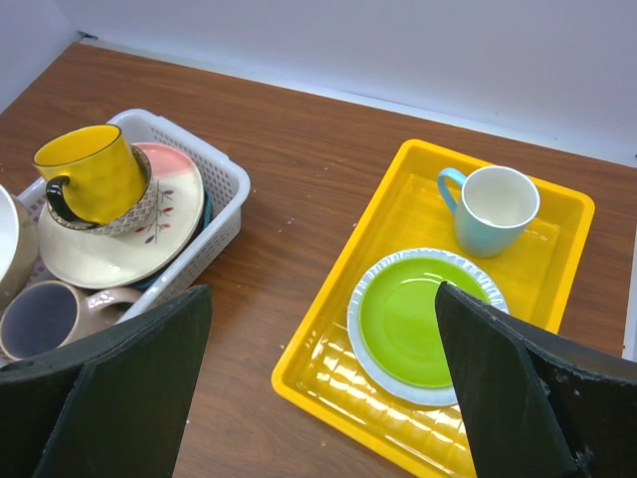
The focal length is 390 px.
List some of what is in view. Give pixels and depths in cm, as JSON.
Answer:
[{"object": "small patterned bowl", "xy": [134, 209], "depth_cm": 41.0}]

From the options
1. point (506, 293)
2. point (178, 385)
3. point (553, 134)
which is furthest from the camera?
point (553, 134)

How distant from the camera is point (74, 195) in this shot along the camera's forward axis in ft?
1.242

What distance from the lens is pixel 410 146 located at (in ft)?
1.743

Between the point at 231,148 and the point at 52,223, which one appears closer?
the point at 52,223

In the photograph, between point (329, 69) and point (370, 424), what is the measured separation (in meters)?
0.559

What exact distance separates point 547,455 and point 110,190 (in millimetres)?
425

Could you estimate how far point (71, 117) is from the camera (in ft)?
2.403

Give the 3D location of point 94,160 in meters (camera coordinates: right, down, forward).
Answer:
(-0.222, -0.081, 0.371)

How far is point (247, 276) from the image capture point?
1.769 ft

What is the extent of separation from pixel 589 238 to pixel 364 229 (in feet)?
0.983

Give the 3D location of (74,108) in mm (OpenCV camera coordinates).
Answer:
(-485, -263, 744)

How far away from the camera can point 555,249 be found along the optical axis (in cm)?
49.4

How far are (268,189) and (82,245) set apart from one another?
26.0 centimetres

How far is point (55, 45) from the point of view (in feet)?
2.764

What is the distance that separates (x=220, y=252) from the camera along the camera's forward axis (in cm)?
56.1

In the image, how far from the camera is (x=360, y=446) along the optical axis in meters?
0.429

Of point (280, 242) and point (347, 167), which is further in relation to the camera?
point (347, 167)
